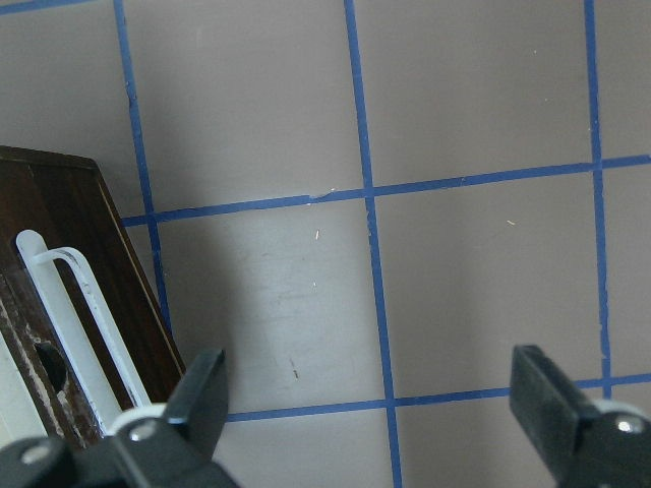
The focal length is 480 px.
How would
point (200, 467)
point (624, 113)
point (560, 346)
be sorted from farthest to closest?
point (560, 346)
point (624, 113)
point (200, 467)

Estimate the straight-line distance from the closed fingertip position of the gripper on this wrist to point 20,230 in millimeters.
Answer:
322

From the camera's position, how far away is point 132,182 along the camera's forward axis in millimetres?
508

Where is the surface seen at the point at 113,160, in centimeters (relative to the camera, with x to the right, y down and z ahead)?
(-23.4, -8.7, 50.6)

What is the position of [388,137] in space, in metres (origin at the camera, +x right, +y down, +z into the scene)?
(0.056, -0.109, 0.494)

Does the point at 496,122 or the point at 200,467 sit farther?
the point at 496,122

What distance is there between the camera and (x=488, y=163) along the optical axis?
494 millimetres

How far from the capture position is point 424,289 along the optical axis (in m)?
0.51

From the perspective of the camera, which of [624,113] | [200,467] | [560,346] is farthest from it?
[560,346]

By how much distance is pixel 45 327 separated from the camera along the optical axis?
0.35m

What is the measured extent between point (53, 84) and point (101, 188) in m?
0.12

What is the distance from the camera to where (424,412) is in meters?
0.53

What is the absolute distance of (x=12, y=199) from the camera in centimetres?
36.2

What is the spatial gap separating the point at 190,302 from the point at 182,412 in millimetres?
431

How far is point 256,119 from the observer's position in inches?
19.53

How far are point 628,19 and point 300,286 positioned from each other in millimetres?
428

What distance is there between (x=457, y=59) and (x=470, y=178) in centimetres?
12.1

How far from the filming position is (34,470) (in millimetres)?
88

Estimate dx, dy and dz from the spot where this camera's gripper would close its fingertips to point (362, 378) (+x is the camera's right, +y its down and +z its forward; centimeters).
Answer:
(2.1, 11.3, 36.9)

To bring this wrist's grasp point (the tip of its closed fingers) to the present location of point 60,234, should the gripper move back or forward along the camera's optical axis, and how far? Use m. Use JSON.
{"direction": "forward", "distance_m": 0.245}

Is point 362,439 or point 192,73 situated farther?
point 362,439

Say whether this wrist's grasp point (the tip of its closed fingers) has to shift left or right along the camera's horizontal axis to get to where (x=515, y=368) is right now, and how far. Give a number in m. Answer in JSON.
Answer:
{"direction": "right", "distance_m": 0.043}

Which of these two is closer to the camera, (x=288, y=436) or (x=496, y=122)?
(x=496, y=122)

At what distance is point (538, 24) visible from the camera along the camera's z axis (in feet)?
1.56

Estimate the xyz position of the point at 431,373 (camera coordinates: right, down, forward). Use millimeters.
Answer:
(108, 145, 525)

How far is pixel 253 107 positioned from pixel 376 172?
5.70 inches

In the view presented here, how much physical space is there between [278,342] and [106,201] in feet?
0.77
